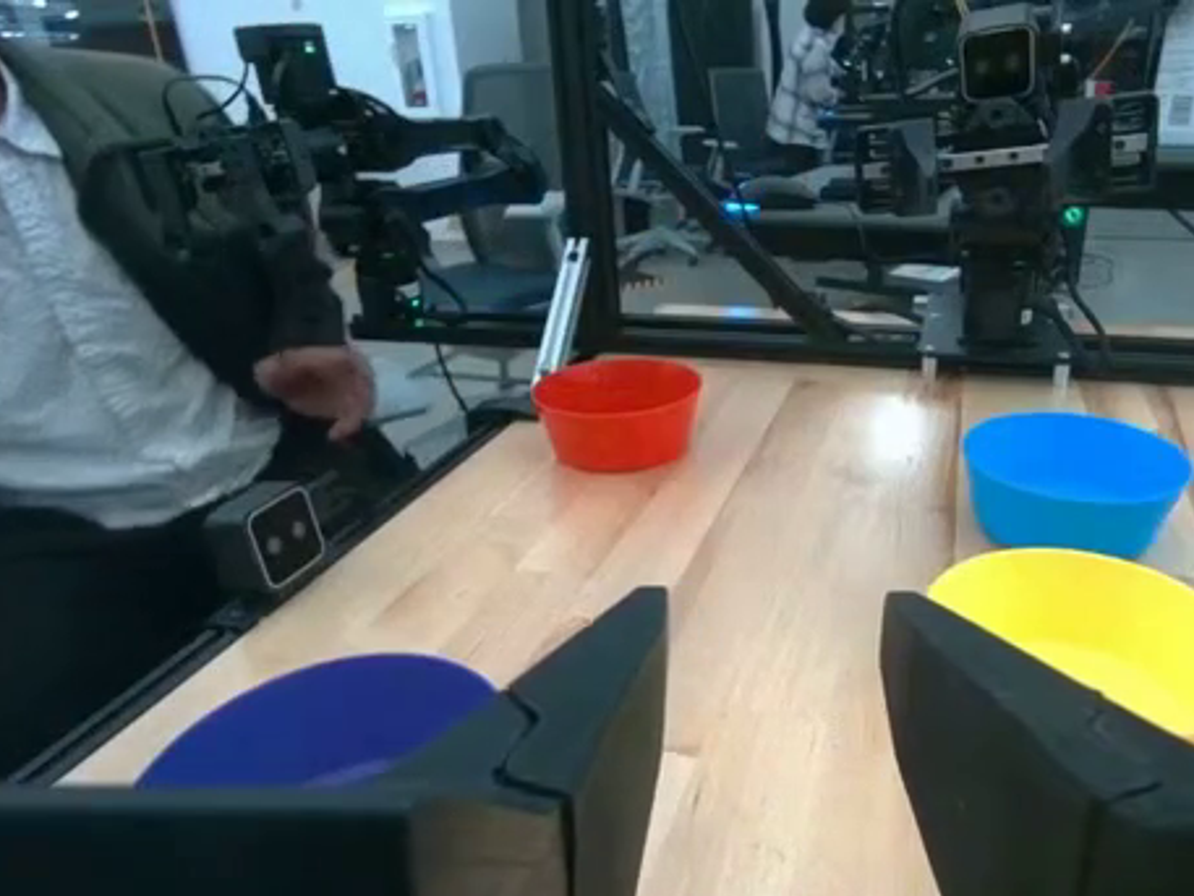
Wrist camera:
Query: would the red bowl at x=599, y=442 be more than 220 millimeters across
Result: no
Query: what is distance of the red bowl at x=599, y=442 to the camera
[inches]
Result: 21.9 inches
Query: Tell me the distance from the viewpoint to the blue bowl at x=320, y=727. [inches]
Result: 12.4 inches
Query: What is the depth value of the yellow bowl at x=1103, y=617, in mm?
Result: 366 millimeters
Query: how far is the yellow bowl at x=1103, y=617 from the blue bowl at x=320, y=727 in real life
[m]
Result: 0.322 meters
